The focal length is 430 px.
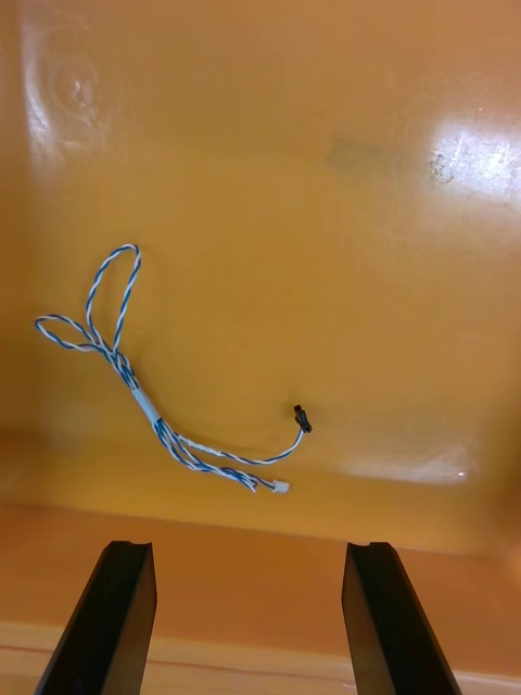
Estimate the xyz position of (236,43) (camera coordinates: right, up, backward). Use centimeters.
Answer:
(-0.6, 11.6, -16.2)

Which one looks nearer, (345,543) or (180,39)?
(180,39)

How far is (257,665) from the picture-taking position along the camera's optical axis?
7.61 inches

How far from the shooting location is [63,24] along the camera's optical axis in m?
0.161

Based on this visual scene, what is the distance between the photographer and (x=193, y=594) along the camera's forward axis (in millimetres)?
210

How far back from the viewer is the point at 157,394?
0.709 feet

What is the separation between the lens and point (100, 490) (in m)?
0.238

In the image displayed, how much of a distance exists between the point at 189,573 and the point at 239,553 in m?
0.030

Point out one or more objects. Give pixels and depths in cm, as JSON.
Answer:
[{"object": "little black plug", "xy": [302, 415], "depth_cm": 21.0}]

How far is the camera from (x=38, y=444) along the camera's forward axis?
228mm

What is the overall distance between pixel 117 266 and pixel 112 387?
0.061m

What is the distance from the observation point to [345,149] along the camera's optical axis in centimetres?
17.5

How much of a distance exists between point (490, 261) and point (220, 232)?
4.77 inches

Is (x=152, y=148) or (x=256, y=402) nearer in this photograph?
(x=152, y=148)

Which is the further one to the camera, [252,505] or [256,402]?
[252,505]

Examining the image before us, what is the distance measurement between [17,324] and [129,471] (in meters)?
0.096

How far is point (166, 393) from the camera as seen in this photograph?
216mm

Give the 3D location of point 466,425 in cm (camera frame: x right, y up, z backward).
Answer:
(11.2, -4.1, -22.2)
